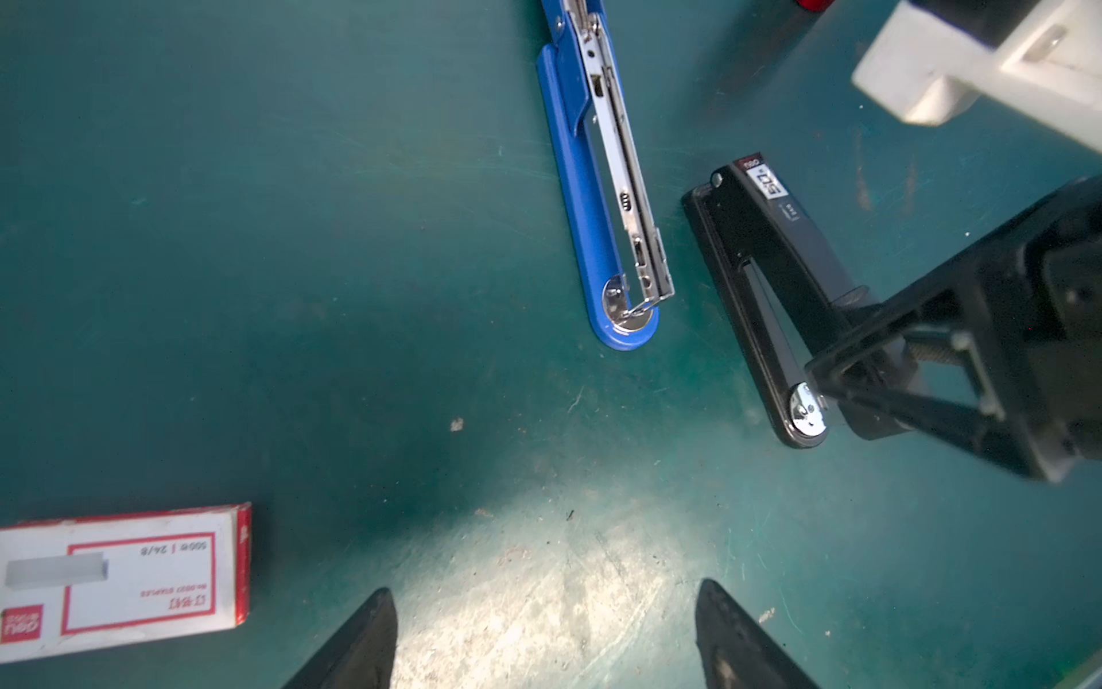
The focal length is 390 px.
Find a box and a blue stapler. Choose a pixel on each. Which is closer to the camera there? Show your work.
Box: at (120, 580), depth ≈ 12.8 cm
Blue stapler: at (579, 80), depth ≈ 17.7 cm
Depths: 12.8 < 17.7
Closer: box
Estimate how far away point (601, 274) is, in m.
0.187
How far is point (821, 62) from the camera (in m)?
0.263
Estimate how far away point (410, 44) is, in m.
0.188
